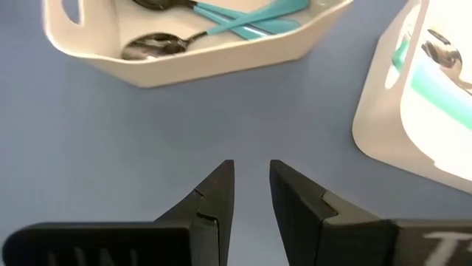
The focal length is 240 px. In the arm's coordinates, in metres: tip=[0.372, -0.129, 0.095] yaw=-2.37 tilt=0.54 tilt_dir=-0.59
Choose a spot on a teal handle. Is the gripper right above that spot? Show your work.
Teal handle: at (274, 26)
Spot straight below the gripper: (262, 172)
Gap right in the picture ≈ 0.012 m
Gap up in the picture ≈ 0.130 m
Picture right, in the arm's axes = (cos(yaw), sin(yaw)) = (cos(-2.37), sin(-2.37)) = (-0.717, -0.697)
Picture up, in the arm's axes = (-sin(yaw), cos(yaw)) = (0.697, -0.717)
Move = gap right × picture right + gap up × picture up = 0.012 × (-0.717, -0.697) + 0.130 × (0.697, -0.717) = (0.082, -0.102) m
New position = tip + move = (0.372, -0.129) + (0.082, -0.102) = (0.454, -0.231) m
Distance to move = √(0.082² + (-0.102)²) = 0.131 m
Lined up (within 0.02 m)? 0.131 ≥ 0.02, so no
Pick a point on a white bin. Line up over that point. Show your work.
White bin: at (115, 21)
Spot straight below the gripper: (262, 172)
Gap right in the picture ≈ -0.137 m
Gap up in the picture ≈ 0.140 m
Picture right, in the arm's axes = (cos(yaw), sin(yaw)) = (cos(-2.37), sin(-2.37)) = (-0.717, -0.697)
Picture up, in the arm's axes = (-sin(yaw), cos(yaw)) = (0.697, -0.717)
Move = gap right × picture right + gap up × picture up = -0.137 × (-0.717, -0.697) + 0.140 × (0.697, -0.717) = (0.196, -0.005) m
New position = tip + move = (0.372, -0.129) + (0.196, -0.005) = (0.568, -0.134) m
Distance to move = √(0.196² + (-0.005)²) = 0.196 m
Lined up before moving (within 0.02 m)? 0.196 ≥ 0.02, so no
